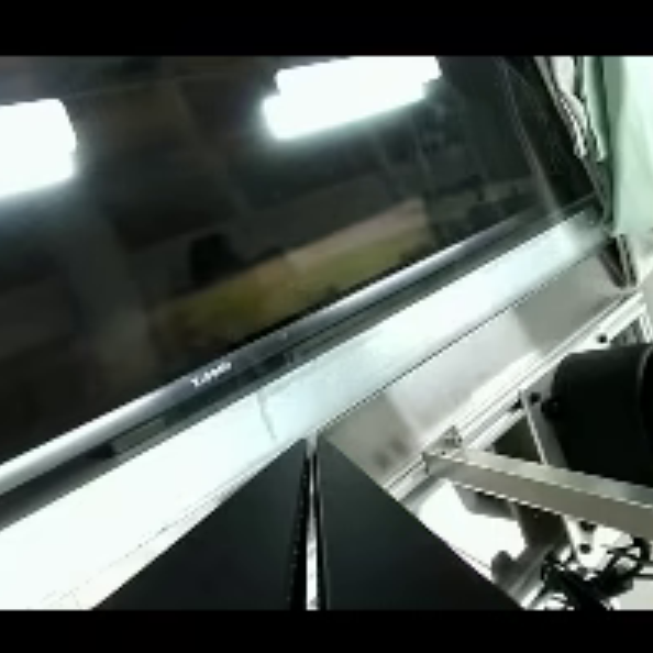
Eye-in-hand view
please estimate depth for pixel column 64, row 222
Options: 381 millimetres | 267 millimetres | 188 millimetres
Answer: 381 millimetres
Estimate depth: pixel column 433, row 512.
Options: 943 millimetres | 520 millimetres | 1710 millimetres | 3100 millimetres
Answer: 520 millimetres
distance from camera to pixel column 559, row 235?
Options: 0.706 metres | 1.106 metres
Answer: 0.706 metres
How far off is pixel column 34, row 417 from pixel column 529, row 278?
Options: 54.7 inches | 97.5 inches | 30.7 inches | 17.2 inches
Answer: 17.2 inches
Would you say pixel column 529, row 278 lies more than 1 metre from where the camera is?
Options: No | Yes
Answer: No
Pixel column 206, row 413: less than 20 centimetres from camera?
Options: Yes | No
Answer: No
